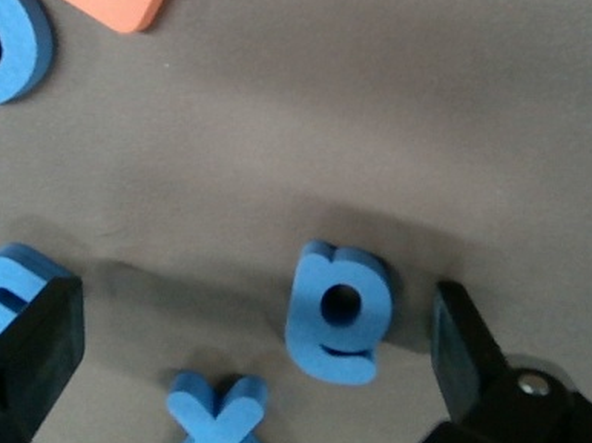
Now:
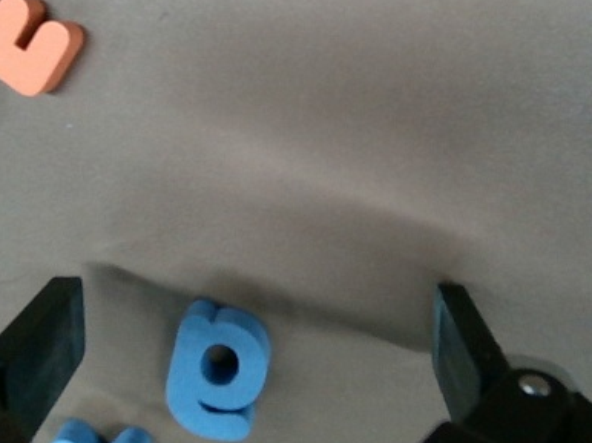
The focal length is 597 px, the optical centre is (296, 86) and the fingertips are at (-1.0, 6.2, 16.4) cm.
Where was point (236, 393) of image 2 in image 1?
[360, 334]
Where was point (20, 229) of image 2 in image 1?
[120, 178]
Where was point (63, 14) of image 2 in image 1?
out of view
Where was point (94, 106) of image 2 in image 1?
[191, 42]
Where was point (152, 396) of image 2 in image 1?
[267, 343]
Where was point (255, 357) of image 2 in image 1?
[379, 295]
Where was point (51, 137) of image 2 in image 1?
[147, 78]
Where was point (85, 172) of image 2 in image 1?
[184, 114]
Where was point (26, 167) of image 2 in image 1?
[123, 113]
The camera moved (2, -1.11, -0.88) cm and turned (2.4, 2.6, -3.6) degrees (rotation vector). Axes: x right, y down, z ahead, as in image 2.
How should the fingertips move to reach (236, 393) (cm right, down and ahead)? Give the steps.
In image 1: (360, 334)
Lens distortion: small
With the camera's turn undone = (360, 334) rotated by (-2.4, -2.6, 3.6) degrees = (317, 366)
Parallax in x = 317 - 236 = 81 px
Pixels from centre = 317 - 296 = 21 px
Depth = (focal length * move right - pixels from centre * move ahead) / parallax = (597 * 2 - 21 * (-0.88)) / 81 = (1194 - (-18.48)) / 81 = 1212.48 / 81 = 15.0 cm
Right of the camera = (x - centre x) * depth / focal length = (236 - 296) * 15.0 / 597 = -1.5 cm
Down from the camera = (y - centre y) * depth / focal length = (393 - 86) * 15.0 / 597 = 7.7 cm
Offset = (right, down, depth) - fingertips = (-1.5, 7.7, 15.0) - (-1.0, 6.2, 16.4) = (-0.5, 1.5, -1.4) cm
Between the fingers? maybe
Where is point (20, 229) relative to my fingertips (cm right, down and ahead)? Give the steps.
In image 1: (120, 178)
Lens distortion: small
With the camera's turn undone = (120, 178) rotated by (-2.4, -2.6, 3.6) degrees = (82, 193)
Parallax in x = 82 - 20 = 62 px
Pixels from centre = 82 - 296 = -214 px
Depth = (focal length * move right - pixels from centre * move ahead) / parallax = (597 * 2 - (-214) * (-0.88)) / 62 = (1194 - 188.32) / 62 = 1005.68 / 62 = 16.2 cm
Right of the camera = (x - centre x) * depth / focal length = (20 - 296) * 16.2 / 597 = -7.5 cm
Down from the camera = (y - centre y) * depth / focal length = (229 - 86) * 16.2 / 597 = 3.9 cm
Offset = (right, down, depth) - fingertips = (-7.5, 3.9, 16.2) - (-1.0, 6.2, 16.4) = (-6.5, -2.3, -0.2) cm
Between the fingers? no
